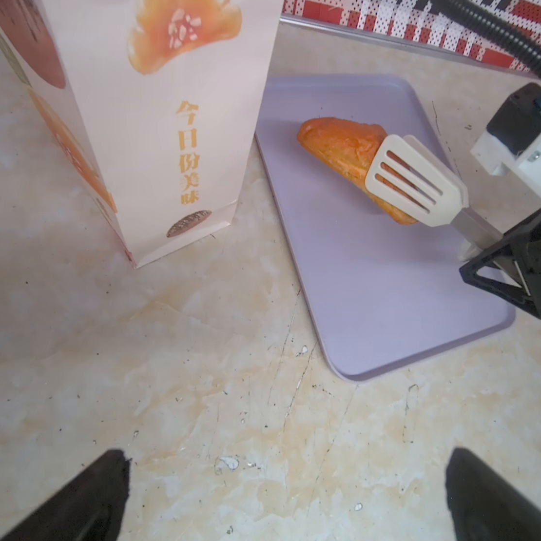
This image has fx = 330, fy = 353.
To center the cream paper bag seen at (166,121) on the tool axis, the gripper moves 6.8 centimeters left and 8.0 centimeters up.
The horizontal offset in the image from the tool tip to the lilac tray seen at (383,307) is 11.4 centimeters right.
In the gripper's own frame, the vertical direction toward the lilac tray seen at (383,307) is down.
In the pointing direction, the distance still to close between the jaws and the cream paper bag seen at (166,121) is 15.3 centimeters.
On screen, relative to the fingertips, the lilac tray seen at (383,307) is higher.
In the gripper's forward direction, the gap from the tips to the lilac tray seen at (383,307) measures 26.2 centimeters.
